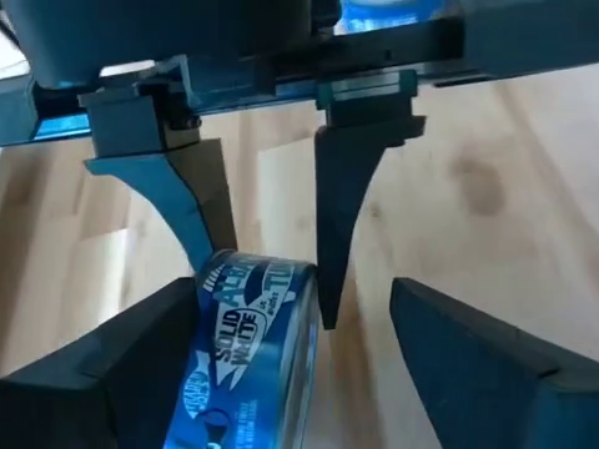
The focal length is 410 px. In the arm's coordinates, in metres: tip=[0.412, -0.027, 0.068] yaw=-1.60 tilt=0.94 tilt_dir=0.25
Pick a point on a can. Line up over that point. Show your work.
Can: at (246, 387)
Going straight down, the gripper lands at: (298, 298)
Gap right in the picture ≈ -0.011 m
Gap up in the picture ≈ -0.023 m
Picture right, in the arm's axes = (cos(yaw), sin(yaw)) = (cos(-1.60), sin(-1.60)) = (-0.029, -1.000)
Picture up, in the arm's axes = (-sin(yaw), cos(yaw)) = (1.000, -0.029)
Move = gap right · picture right + gap up · picture up = -0.011 · (-0.029, -1.000) + (-0.023) · (1.000, -0.029) = (-0.023, 0.012) m
Target = tip + move = (0.412, -0.027) + (-0.023, 0.012) = (0.389, -0.015) m
Distance to move = √((-0.023)² + 0.012²) = 0.026 m
Lined up to begin with (within 0.02 m)? 0.026 ≥ 0.02, so no
